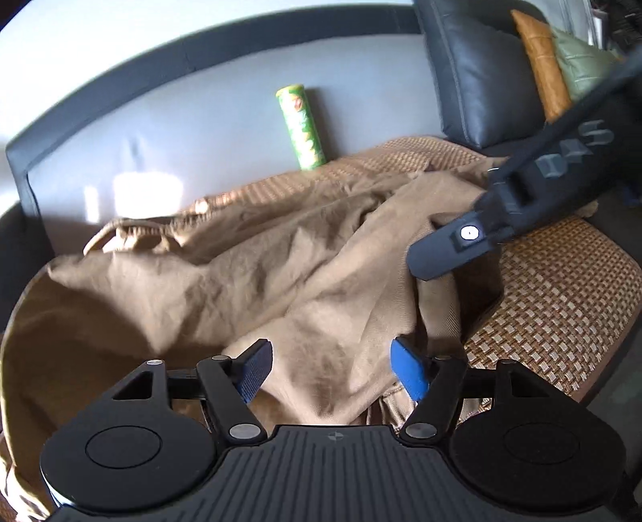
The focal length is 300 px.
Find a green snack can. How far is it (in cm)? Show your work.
Location: (293, 100)
Opposite edges: (288, 131), (314, 122)
Size in the image = √((314 - 288)² + (131 - 122)²) = 28 px
Physical size ≈ 6.2 cm
Depth = focal length · physical size / size in the image = 300 · 6.2 / 28 = 66.4 cm
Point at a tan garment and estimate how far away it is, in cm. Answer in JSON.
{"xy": [281, 247], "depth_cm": 29.4}
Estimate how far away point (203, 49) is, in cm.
52.2
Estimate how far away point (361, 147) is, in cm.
76.7
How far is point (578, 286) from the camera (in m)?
0.29
